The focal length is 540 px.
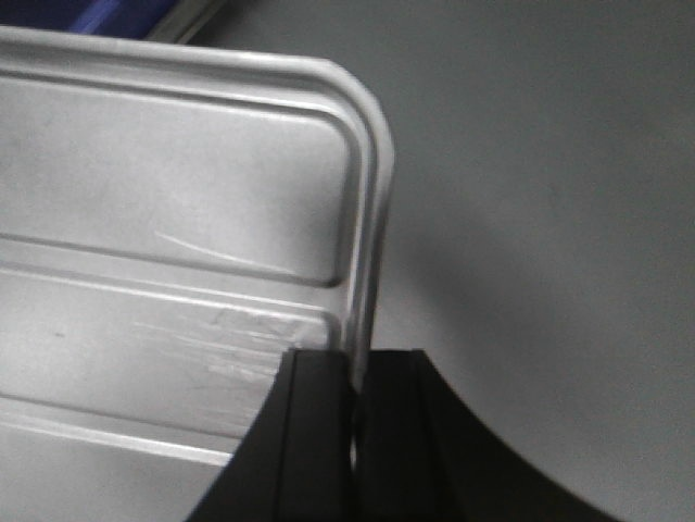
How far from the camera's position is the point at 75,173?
0.128 m

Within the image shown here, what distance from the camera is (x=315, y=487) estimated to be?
2.74 inches

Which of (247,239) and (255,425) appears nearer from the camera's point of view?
(255,425)

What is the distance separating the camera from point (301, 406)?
0.294 ft

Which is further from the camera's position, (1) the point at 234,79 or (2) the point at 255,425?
(1) the point at 234,79

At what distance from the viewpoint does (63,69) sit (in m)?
0.119

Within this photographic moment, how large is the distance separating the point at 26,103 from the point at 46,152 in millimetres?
12

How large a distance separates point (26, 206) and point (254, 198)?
0.056 meters

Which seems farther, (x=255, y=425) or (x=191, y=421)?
(x=191, y=421)

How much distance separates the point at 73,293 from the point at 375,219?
0.077 m

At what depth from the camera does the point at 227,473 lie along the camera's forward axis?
0.236 ft

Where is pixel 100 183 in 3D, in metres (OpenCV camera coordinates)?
(-0.058, -0.014, 0.128)

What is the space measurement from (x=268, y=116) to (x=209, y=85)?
1.4 cm

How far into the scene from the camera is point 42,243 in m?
0.132

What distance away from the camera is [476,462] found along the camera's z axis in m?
0.071

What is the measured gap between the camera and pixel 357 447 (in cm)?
8.8

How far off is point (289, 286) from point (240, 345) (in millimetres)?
19

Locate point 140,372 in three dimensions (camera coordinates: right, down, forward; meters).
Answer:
(-0.052, 0.032, 0.136)

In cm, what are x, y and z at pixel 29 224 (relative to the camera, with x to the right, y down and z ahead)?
(-7.7, -0.4, 13.1)

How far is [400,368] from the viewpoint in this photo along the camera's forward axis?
0.324ft

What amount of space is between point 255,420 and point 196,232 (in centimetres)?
5.5
